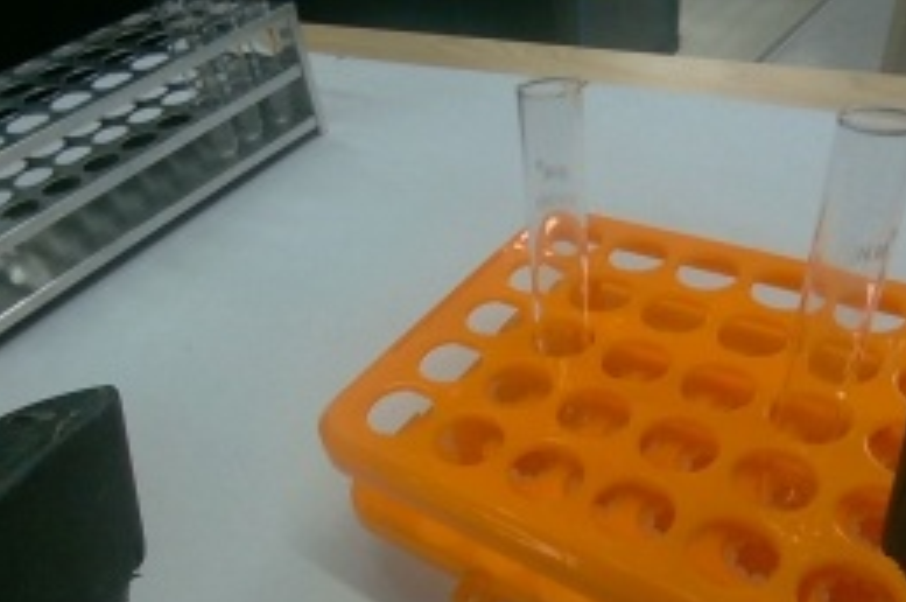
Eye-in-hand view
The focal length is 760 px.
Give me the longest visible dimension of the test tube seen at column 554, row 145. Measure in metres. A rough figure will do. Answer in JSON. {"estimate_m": 0.07}
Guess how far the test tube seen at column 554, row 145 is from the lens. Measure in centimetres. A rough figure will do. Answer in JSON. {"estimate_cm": 18}
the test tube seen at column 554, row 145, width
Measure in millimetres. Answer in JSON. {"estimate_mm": 14}
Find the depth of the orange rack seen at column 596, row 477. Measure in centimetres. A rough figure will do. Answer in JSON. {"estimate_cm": 17}
